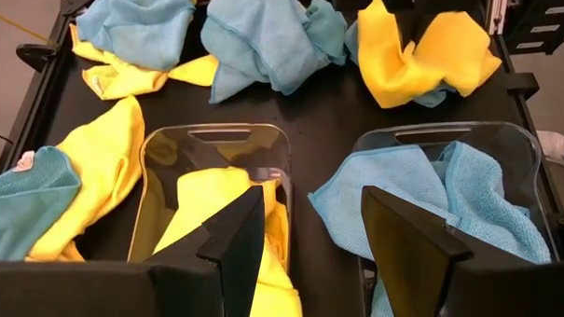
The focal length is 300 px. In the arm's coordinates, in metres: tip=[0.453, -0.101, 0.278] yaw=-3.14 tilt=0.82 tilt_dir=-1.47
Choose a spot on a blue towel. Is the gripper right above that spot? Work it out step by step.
Blue towel: at (30, 195)
Spot straight below the gripper: (321, 274)
Gap right in the image ≈ -0.370 m
Gap up in the image ≈ 0.093 m
Image right, in the arm's axes = (cos(yaw), sin(yaw)) = (cos(-3.14), sin(-3.14)) = (-1.000, -0.002)
Image up, in the arm's axes = (-sin(yaw), cos(yaw)) = (0.002, -1.000)
Move = gap right × image right + gap up × image up = -0.370 × (-1.000, -0.002) + 0.093 × (0.002, -1.000) = (0.370, -0.092) m
New position = tip + move = (0.453, -0.101) + (0.370, -0.092) = (0.823, -0.193) m
Length of the move = √(0.370² + (-0.092)²) = 0.381 m
Lined up (within 0.02 m)? 0.381 ≥ 0.02, so no
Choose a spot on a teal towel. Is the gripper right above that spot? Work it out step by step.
Teal towel: at (272, 41)
Spot straight below the gripper: (321, 274)
Gap right in the image ≈ -0.050 m
Gap up in the image ≈ 0.281 m
Image right, in the arm's axes = (cos(yaw), sin(yaw)) = (cos(-3.14), sin(-3.14)) = (-1.000, -0.002)
Image up, in the arm's axes = (-sin(yaw), cos(yaw)) = (0.002, -1.000)
Move = gap right × image right + gap up × image up = -0.050 × (-1.000, -0.002) + 0.281 × (0.002, -1.000) = (0.051, -0.281) m
New position = tip + move = (0.453, -0.101) + (0.051, -0.281) = (0.504, -0.382) m
Length of the move = √(0.051² + (-0.281)²) = 0.286 m
Lined up (within 0.02 m)? 0.286 ≥ 0.02, so no
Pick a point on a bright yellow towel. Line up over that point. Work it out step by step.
Bright yellow towel: at (450, 57)
Spot straight below the gripper: (321, 274)
Gap right in the image ≈ 0.171 m
Gap up in the image ≈ 0.239 m
Image right, in the arm's axes = (cos(yaw), sin(yaw)) = (cos(-3.14), sin(-3.14)) = (-1.000, -0.002)
Image up, in the arm's axes = (-sin(yaw), cos(yaw)) = (0.002, -1.000)
Move = gap right × image right + gap up × image up = 0.171 × (-1.000, -0.002) + 0.239 × (0.002, -1.000) = (-0.171, -0.239) m
New position = tip + move = (0.453, -0.101) + (-0.171, -0.239) = (0.282, -0.340) m
Length of the move = √((-0.171)² + (-0.239)²) = 0.294 m
Lined up before the move (within 0.02 m)? 0.294 ≥ 0.02, so no
